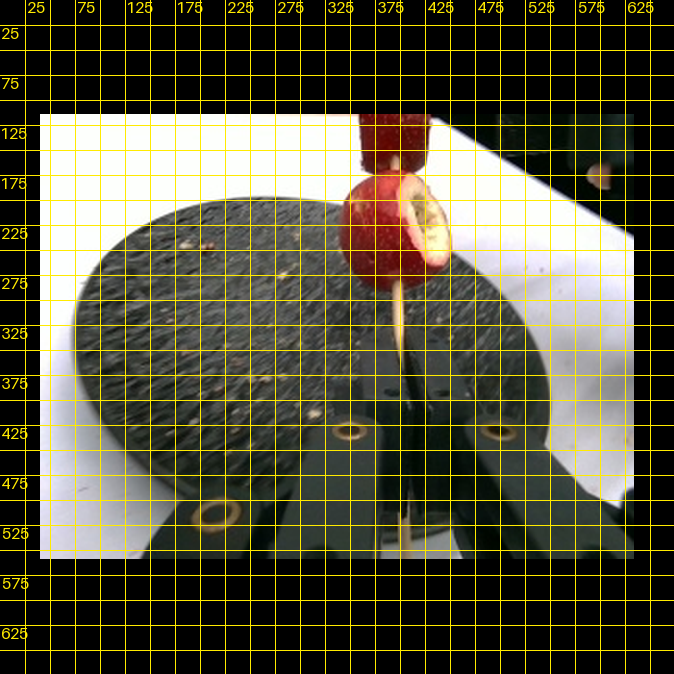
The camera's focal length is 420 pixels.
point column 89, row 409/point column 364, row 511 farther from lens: point column 89, row 409
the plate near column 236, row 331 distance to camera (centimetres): 19.0
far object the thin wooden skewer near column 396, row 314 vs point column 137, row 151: point column 137, row 151
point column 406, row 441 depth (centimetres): 8.0
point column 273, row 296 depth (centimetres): 21.3
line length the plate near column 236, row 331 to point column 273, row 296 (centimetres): 3.2
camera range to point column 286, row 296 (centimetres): 21.6
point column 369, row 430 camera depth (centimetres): 7.1
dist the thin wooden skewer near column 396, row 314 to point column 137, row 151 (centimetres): 28.8
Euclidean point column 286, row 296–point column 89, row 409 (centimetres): 9.9
